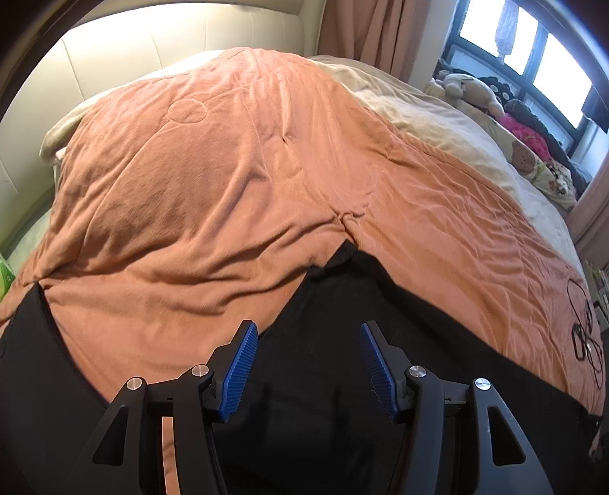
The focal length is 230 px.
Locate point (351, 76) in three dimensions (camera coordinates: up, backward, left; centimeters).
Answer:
(56.3, -52.9, -14.1)

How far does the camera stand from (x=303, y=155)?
35.4 centimetres

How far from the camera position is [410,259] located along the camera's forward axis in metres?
0.282

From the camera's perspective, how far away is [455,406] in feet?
0.197

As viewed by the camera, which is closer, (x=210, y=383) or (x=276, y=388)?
(x=210, y=383)

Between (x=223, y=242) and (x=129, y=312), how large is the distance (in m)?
0.137

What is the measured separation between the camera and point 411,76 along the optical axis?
31.78 inches

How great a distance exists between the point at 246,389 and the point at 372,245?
21.3 centimetres

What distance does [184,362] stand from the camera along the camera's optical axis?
0.190 m

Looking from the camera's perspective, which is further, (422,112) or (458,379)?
(422,112)

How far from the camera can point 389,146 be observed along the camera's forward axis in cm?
45.0

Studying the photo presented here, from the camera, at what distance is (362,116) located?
0.443 metres

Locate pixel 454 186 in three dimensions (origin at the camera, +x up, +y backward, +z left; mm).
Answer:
(179, -443, -349)

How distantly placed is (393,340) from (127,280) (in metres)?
0.308

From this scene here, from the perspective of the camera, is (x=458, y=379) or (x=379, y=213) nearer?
(x=458, y=379)

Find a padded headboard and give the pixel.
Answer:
[152,46]

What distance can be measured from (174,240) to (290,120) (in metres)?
0.287

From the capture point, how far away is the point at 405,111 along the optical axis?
54.7 centimetres
